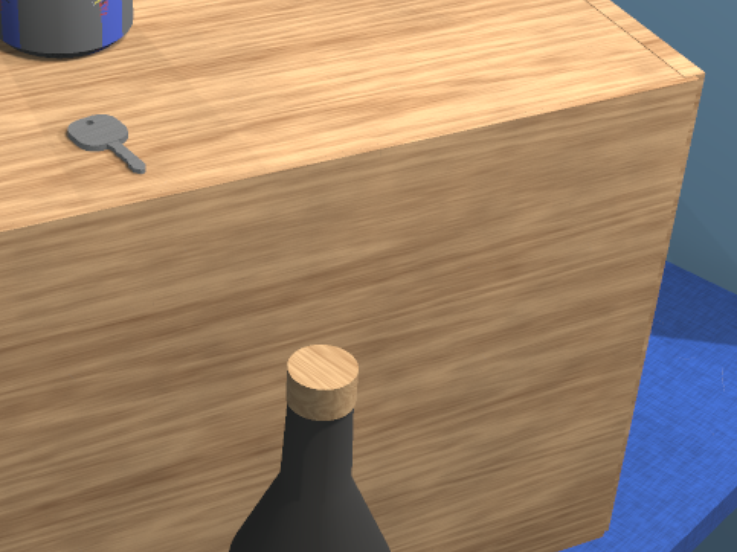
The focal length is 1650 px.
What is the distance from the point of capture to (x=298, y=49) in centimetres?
85.8

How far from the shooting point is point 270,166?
0.77 metres

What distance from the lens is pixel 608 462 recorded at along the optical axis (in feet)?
3.31

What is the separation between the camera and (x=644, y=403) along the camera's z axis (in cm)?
116.0

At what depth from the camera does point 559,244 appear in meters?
0.88

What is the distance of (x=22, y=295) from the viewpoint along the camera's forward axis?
0.73 meters

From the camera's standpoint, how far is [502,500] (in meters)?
0.98

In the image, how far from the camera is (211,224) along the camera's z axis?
2.498 feet

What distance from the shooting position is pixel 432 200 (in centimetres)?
81.8
